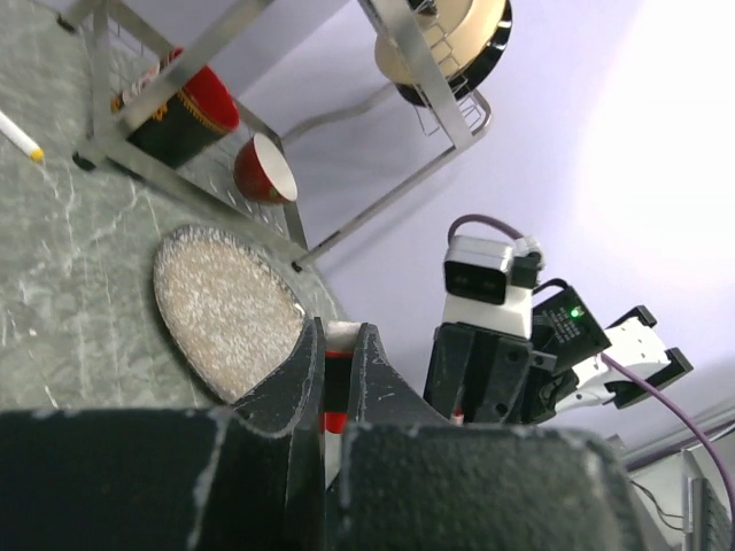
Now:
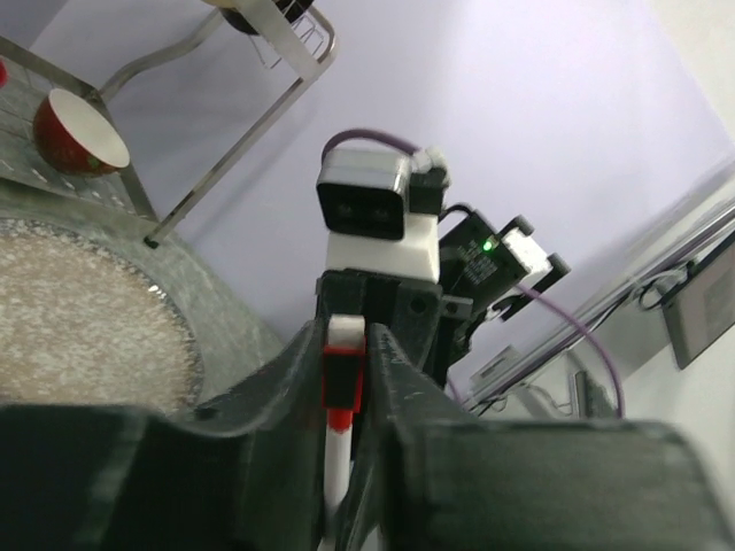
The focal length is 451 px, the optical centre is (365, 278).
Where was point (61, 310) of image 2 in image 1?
[232, 306]
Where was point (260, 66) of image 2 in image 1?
[420, 132]
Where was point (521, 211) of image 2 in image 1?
[645, 302]
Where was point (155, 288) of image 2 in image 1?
[297, 305]
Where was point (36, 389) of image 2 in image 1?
[211, 363]
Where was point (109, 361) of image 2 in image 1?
[259, 356]
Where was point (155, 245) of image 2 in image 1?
[299, 269]
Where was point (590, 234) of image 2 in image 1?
[727, 336]
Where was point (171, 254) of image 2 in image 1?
[309, 280]
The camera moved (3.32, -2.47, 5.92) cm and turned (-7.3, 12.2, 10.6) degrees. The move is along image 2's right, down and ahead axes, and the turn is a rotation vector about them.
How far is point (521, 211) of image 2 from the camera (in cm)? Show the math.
In image 1: (645, 302)
Lens distortion: small
With the camera's turn undone = (645, 302) rotated by (7.3, -12.2, -10.6) degrees = (522, 206)
Parallax in y = 206 − 211 = -5 px, too small to triangulate
Estimated depth ≈ 82.2 cm
